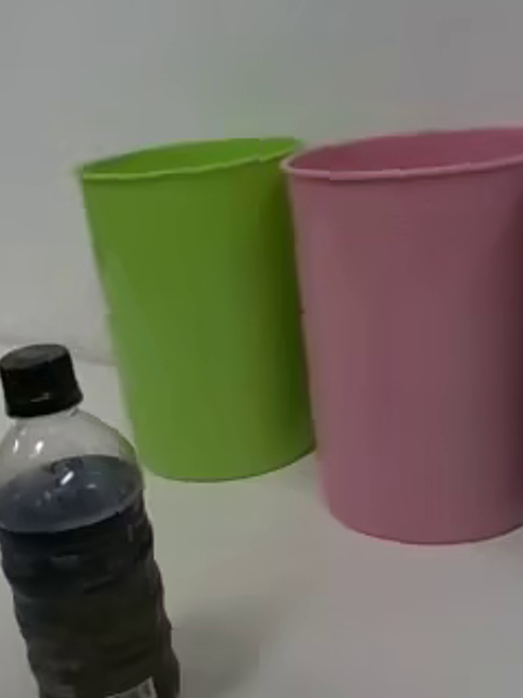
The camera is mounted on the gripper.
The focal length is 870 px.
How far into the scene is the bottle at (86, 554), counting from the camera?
347 mm
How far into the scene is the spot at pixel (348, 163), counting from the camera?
588 mm
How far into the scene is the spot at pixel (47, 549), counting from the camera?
343 mm
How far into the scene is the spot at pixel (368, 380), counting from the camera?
502 mm
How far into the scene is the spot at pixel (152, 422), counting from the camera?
630 mm
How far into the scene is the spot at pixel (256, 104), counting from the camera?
688 mm
